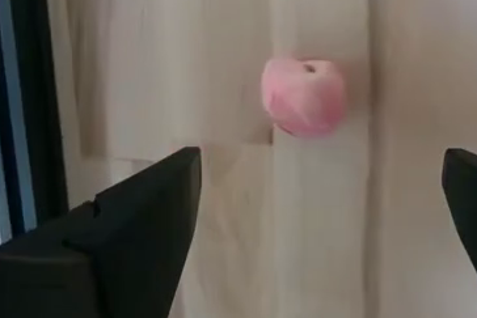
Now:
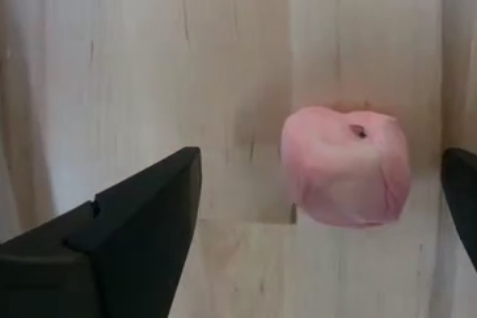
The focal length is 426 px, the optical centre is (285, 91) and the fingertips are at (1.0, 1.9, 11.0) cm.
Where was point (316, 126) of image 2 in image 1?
[283, 66]
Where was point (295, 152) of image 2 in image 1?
[269, 81]
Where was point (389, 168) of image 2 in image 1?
[329, 90]
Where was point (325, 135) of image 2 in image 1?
[289, 70]
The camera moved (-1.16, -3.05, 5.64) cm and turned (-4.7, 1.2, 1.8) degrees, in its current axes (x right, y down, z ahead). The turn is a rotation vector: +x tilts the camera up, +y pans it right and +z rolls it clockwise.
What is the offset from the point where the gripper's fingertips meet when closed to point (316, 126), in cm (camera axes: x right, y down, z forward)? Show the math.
Match in image 1: (283, 66)
Lens distortion: small
Corrected for the turn = (283, 66) rotated by (4.7, -1.2, -1.8) degrees = (273, 31)
Disparity in y = 31 - 126 = -95 px
Pixels from centre = 31 - 91 = -60 px
Depth = (focal length * move down - pixels from centre * move ahead) / disparity = (426 * (-3.05) - (-60) * 5.64) / (-95) = (-1299.3 - (-338.4)) / (-95) = -960.9 / (-95) = 10.1 cm
Right of the camera = (x - centre x) * depth / focal length = (316 - 285) * 10.1 / 426 = 0.7 cm
Down from the camera = (y - centre y) * depth / focal length = (126 - 91) * 10.1 / 426 = 0.8 cm
From the fingertips = (right, down, depth) - fingertips = (0.7, 0.8, 10.1) - (1.0, 1.9, 11.0) = (-0.3, -1.1, -0.9) cm
Would closing now pinch that exact spot? maybe
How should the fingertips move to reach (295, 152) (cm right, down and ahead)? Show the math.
Match in image 1: (269, 81)
Lens distortion: small
Corrected for the turn = (269, 81) rotated by (4.7, -1.2, -1.8) degrees = (259, 47)
Disparity in y = 47 - 152 = -105 px
Pixels from centre = 47 - 91 = -44 px
Depth = (focal length * move down - pixels from centre * move ahead) / disparity = (426 * (-3.05) - (-44) * 5.64) / (-105) = (-1299.3 - (-248.16)) / (-105) = -1051.14 / (-105) = 10.0 cm
Right of the camera = (x - centre x) * depth / focal length = (295 - 285) * 10.0 / 426 = 0.2 cm
Down from the camera = (y - centre y) * depth / focal length = (152 - 91) * 10.0 / 426 = 1.4 cm
From the fingertips = (right, down, depth) - fingertips = (0.2, 1.4, 10.0) - (1.0, 1.9, 11.0) = (-0.8, -0.5, -1.0) cm
Would closing now pinch that exact spot? yes
